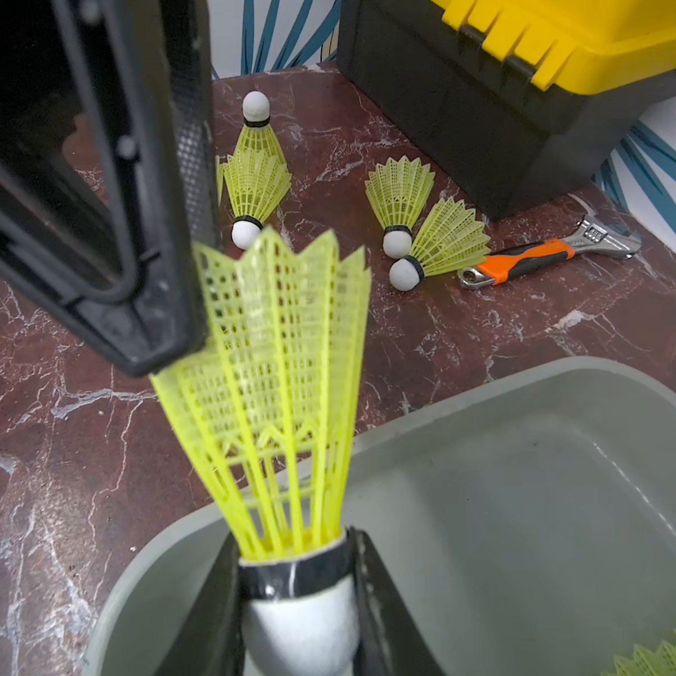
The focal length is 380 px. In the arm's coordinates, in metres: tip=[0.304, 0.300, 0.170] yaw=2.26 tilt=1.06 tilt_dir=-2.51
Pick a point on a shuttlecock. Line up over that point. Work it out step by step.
Shuttlecock: at (278, 376)
Spot straight below the gripper: (298, 550)
Error right in the image: about -0.009 m
Error up in the image: about 0.024 m
Image right, in the arm's axes = (cos(yaw), sin(yaw)) = (cos(2.26), sin(2.26)) = (-0.636, 0.772)
Image up, in the arm's axes = (-sin(yaw), cos(yaw)) = (-0.772, -0.636)
Move = error right * image right + error up * image up = -0.009 * (-0.636, 0.772) + 0.024 * (-0.772, -0.636) = (-0.013, -0.022) m
Goal = tip + move = (0.304, 0.300) + (-0.013, -0.022) = (0.291, 0.278) m
Distance to move = sqrt((-0.013)^2 + (-0.022)^2) = 0.026 m
Already lined up (within 0.02 m)? 0.026 >= 0.02, so no
